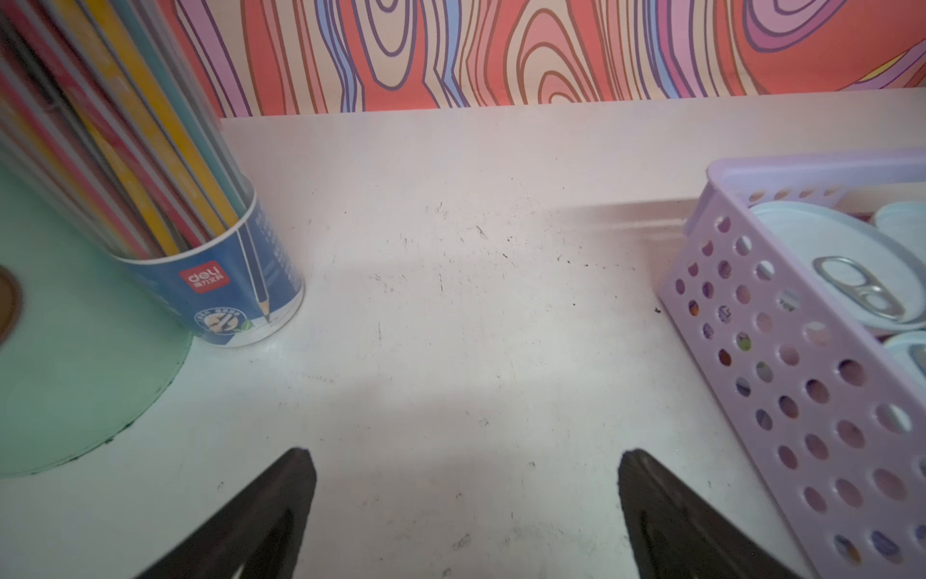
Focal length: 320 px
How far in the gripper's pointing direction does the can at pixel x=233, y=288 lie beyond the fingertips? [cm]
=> roughly 7.9 centimeters
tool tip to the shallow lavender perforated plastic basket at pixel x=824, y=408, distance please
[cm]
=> roughly 13.6 centimeters
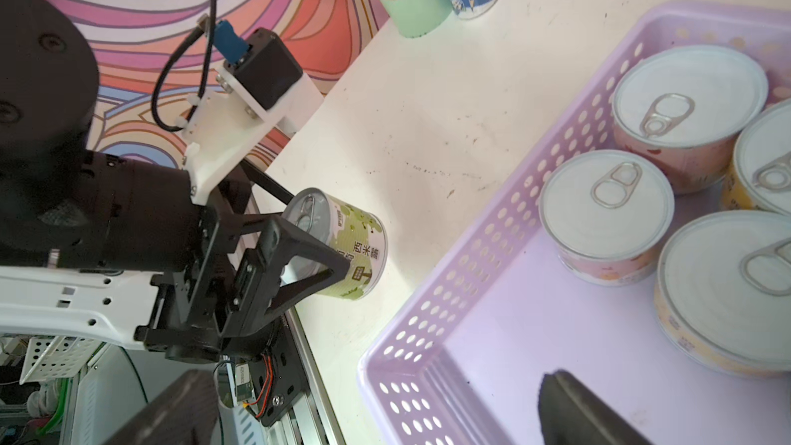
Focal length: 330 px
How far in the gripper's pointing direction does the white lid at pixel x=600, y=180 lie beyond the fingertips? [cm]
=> roughly 15.3 centimeters
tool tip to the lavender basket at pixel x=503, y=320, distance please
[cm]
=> roughly 22.5 centimeters
